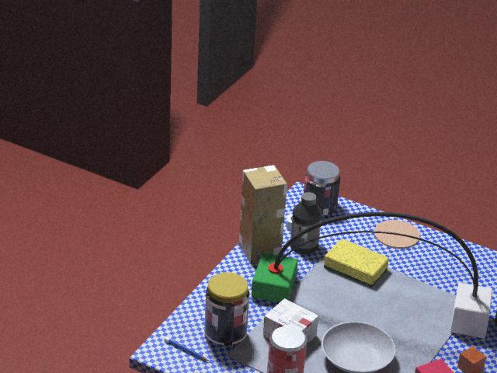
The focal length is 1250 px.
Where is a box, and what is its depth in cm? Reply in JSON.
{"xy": [292, 318], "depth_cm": 234.7}
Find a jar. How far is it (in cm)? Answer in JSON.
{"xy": [227, 308], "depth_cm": 229.3}
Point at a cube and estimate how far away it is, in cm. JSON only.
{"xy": [471, 360], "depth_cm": 230.3}
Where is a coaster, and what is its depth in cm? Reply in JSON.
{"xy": [395, 239], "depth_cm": 264.9}
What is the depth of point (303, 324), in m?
2.336
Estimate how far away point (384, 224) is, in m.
2.691
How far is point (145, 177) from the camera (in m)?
3.984
